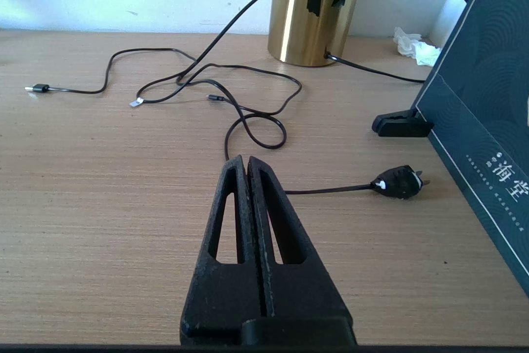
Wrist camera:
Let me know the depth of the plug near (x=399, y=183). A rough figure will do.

Approx. 31 cm.

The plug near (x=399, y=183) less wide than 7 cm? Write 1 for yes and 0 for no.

1

